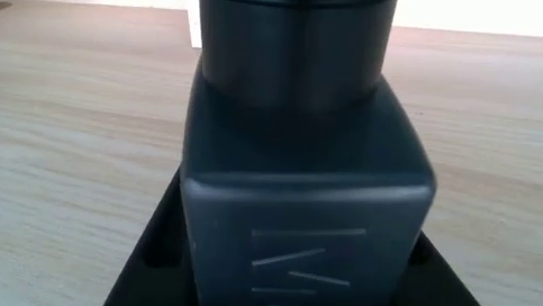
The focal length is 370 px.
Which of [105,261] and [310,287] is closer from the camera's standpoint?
[310,287]

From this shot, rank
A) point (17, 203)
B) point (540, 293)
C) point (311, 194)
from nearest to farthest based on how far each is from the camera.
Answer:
point (311, 194) → point (540, 293) → point (17, 203)

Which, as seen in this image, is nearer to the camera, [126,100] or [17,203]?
[17,203]

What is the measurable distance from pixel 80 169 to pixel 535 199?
238mm

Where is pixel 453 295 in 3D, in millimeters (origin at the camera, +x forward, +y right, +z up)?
(77, 38, -29)

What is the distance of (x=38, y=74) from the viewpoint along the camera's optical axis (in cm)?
30.1

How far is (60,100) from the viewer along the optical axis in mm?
264

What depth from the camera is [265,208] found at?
0.056 m

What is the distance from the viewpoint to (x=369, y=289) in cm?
6.8

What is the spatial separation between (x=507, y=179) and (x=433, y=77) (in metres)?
0.108

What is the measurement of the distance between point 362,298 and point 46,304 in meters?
0.132

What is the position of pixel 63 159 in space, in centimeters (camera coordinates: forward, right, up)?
(20.9, -12.4, -0.4)

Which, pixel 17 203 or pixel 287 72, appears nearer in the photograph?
pixel 287 72

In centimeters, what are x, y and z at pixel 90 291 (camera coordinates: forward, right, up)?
(14.2, -7.4, -5.7)

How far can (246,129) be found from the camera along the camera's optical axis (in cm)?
6.2

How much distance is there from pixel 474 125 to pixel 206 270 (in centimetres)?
21.8

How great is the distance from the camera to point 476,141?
0.219 meters

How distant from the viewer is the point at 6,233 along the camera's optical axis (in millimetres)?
166

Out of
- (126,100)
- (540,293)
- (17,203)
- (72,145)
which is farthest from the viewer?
(126,100)

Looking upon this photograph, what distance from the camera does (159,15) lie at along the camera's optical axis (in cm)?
40.9

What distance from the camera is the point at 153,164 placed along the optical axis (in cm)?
20.3

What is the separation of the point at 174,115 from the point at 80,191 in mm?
81

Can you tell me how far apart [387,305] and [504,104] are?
0.229 m
